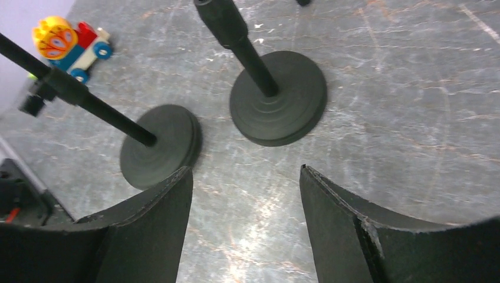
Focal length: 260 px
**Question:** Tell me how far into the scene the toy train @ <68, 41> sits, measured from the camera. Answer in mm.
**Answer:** 406 millimeters.

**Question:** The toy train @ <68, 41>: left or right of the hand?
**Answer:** Left.

